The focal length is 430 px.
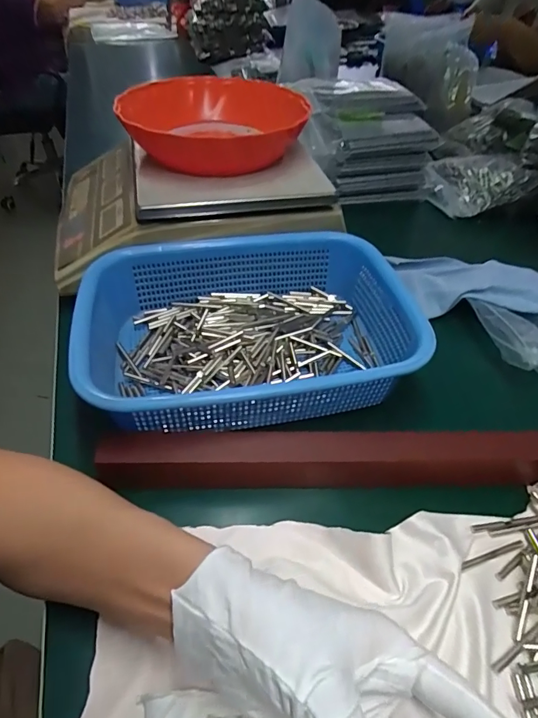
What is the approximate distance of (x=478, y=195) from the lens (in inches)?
24.20

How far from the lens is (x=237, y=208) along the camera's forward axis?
420 mm

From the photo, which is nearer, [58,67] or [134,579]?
[134,579]

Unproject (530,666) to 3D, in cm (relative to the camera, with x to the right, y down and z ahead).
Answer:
(15.1, 17.7, 24.6)

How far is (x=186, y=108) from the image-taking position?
0.54 m

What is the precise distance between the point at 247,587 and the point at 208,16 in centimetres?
121.0

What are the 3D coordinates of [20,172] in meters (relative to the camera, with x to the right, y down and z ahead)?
(-1.150, -0.863, 1.973)

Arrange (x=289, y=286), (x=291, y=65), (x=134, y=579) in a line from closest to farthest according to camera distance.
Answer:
(x=134, y=579)
(x=289, y=286)
(x=291, y=65)

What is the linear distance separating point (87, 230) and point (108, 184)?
0.248 feet

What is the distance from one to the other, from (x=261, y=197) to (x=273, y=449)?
0.26 meters

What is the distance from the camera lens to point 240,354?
391 mm

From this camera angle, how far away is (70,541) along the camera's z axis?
0.24 m

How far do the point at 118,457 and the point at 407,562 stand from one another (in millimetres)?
211

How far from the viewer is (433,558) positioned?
0.944 ft

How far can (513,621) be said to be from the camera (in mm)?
268

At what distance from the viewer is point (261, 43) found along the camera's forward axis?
1.12 meters

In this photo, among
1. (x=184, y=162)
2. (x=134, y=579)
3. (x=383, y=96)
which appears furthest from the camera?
(x=383, y=96)

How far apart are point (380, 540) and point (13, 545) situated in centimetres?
22.5

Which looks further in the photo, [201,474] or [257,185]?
[257,185]

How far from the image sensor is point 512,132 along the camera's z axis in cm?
70.4

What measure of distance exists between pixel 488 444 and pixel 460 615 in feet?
0.38

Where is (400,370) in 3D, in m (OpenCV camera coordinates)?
(0.099, 0.008, 0.319)

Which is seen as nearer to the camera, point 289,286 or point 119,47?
point 289,286
